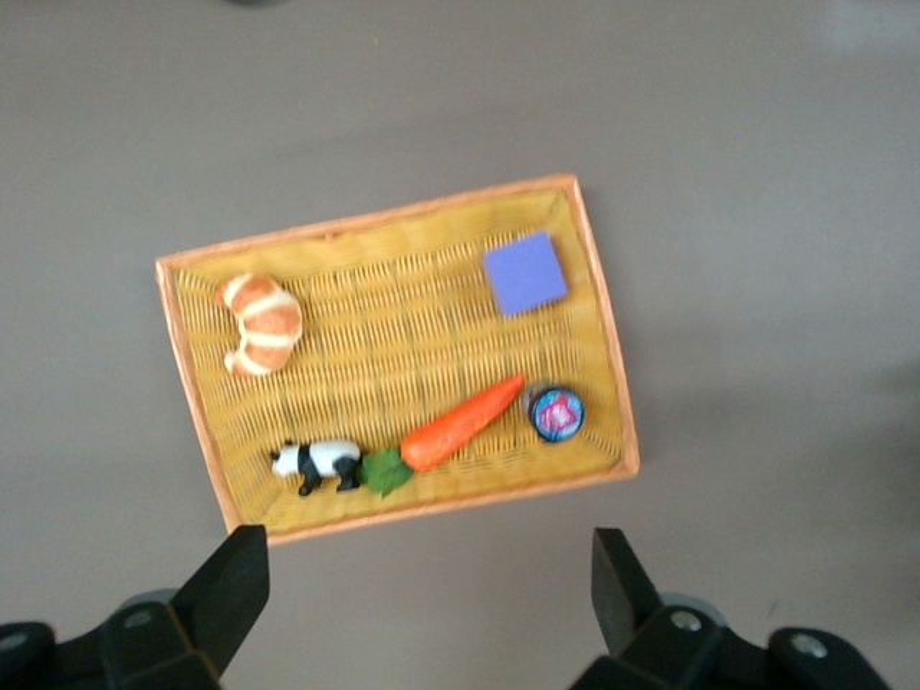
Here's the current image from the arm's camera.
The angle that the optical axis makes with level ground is 87 degrees.
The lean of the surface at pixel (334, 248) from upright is 25 degrees.
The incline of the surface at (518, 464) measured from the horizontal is 46 degrees.
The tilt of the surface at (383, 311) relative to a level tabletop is 0 degrees.
